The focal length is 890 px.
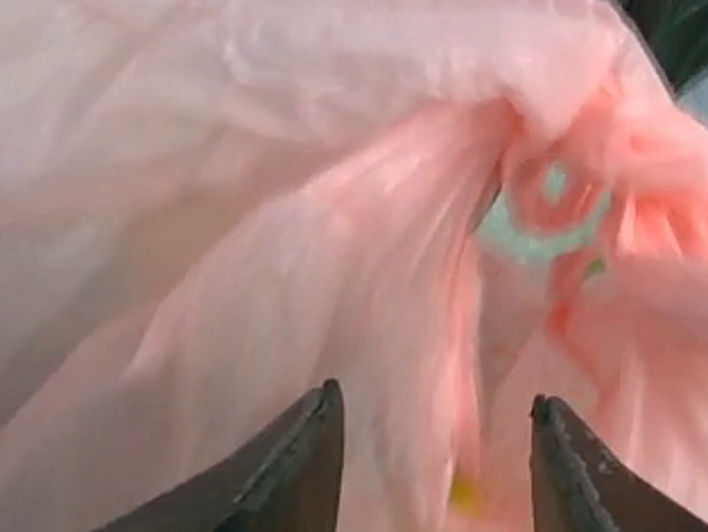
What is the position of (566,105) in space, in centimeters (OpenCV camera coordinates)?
(4.0, -3.0, 16.5)

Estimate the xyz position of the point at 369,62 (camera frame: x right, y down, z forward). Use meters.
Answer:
(0.003, -0.039, 0.171)

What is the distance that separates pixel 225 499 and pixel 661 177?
0.335ft

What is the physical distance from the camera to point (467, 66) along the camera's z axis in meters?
0.165

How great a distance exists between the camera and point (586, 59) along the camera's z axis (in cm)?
16.6

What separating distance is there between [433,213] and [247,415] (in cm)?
5.2

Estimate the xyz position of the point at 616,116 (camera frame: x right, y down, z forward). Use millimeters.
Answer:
(50, -28, 165)

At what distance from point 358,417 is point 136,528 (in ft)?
0.279

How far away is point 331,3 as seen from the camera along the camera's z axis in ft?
0.591

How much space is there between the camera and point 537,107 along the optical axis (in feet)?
0.538

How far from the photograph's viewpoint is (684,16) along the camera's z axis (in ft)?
0.643

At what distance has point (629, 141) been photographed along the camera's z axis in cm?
16.3

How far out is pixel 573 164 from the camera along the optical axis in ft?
0.548

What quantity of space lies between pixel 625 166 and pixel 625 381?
1.66 inches

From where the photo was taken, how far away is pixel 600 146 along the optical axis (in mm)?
164

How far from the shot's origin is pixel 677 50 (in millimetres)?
203
